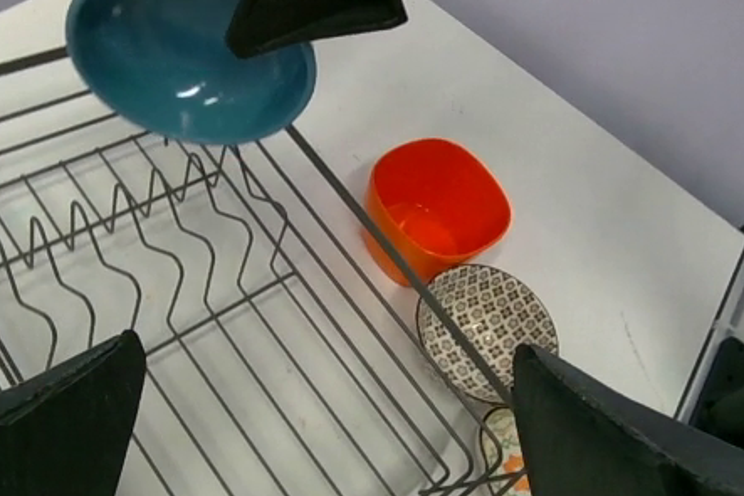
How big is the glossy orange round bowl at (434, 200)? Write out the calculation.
True size ≈ 11.4 cm
Edge pixels: (394, 149), (476, 253)
Apparent size = √((476 - 394)² + (253 - 149)²) = 132 px
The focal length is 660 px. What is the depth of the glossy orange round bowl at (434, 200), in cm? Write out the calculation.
Distance = focal length × true size / apparent size = 660 × 11.4 / 132 = 57.0 cm
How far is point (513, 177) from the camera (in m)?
0.670
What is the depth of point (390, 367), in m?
0.523
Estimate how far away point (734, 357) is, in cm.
62.2
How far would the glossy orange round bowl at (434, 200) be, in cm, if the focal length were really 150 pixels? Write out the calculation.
Distance = focal length × true size / apparent size = 150 × 11.4 / 132 = 13.0 cm
